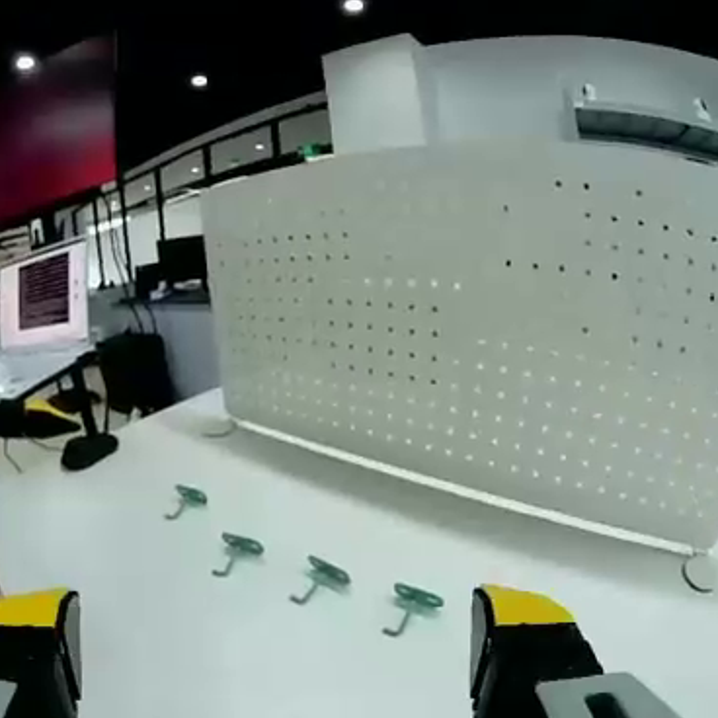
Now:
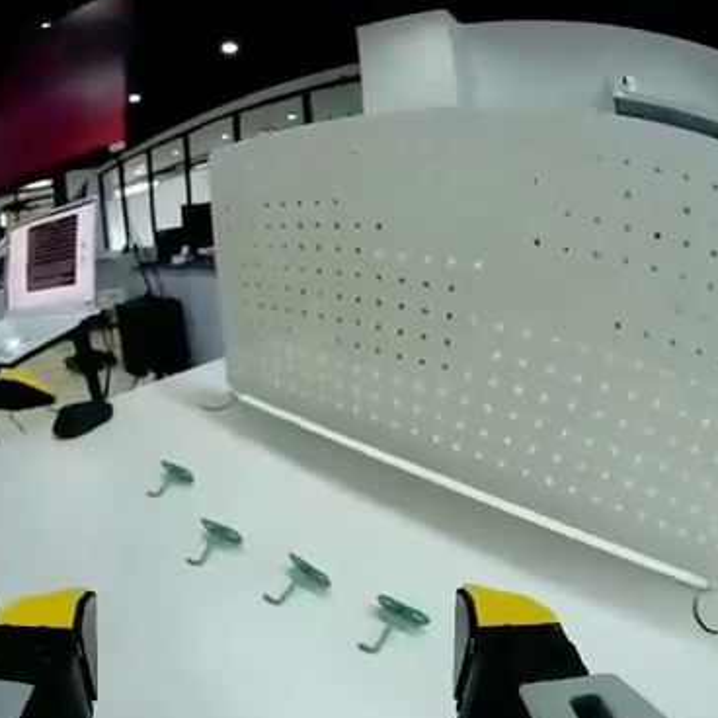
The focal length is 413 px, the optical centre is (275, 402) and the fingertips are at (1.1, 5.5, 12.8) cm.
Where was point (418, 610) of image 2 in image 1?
[431, 594]
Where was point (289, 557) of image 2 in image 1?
[309, 560]
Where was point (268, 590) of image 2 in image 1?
[293, 591]
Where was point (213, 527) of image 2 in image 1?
[234, 540]
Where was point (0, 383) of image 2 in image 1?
[29, 413]
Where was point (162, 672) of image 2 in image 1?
[202, 673]
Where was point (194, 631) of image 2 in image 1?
[227, 634]
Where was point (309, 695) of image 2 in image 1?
[342, 680]
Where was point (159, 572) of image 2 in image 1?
[185, 584]
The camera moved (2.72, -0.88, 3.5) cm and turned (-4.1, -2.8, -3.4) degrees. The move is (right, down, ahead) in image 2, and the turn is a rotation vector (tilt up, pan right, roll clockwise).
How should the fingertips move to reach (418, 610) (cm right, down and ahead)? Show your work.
Same point in image 1: (431, 594)
Lens distortion: noticeable, but triangulation still works here
With the camera's turn undone = (431, 594) rotated by (4.1, 2.8, 3.4) degrees = (438, 572)
Shift in y = 572 - 610 = -38 px
Pixels from centre = 572 - 402 = 170 px
Depth = (focal length · move down - pixels from centre · move ahead) / shift = (413 · (-0.88) - 170 · 3.5) / (-38) = (-363.44 - 595) / (-38) = -958.44 / (-38) = 25.2 cm
Right of the camera ≈ 10.0 cm
Down from the camera ≈ 14.6 cm
From the fingertips = (right, down, depth) - fingertips = (10.0, 14.6, 25.2) - (1.1, 5.5, 12.8) = (8.9, 9.1, 12.4) cm
Between the fingers? no
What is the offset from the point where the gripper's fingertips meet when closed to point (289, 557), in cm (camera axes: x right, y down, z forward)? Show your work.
Same point in image 1: (309, 560)
Lens distortion: small
With the camera's turn undone = (309, 560) rotated by (4.1, 2.8, 3.4) degrees = (320, 530)
Shift in x = 320 - 289 = 31 px
Pixels from centre = 320 - 275 = 45 px
Depth = (focal length · move right - pixels from centre · move ahead) / shift = (413 · 2.72 - 45 · 3.5) / 31 = (1123.36 - 157.5) / 31 = 965.86 / 31 = 31.2 cm
Right of the camera ≈ 1.1 cm
Down from the camera ≈ 12.3 cm
From the fingertips = (right, down, depth) - fingertips = (1.1, 12.3, 31.2) - (1.1, 5.5, 12.8) = (0.0, 6.8, 18.4) cm
Between the fingers? no
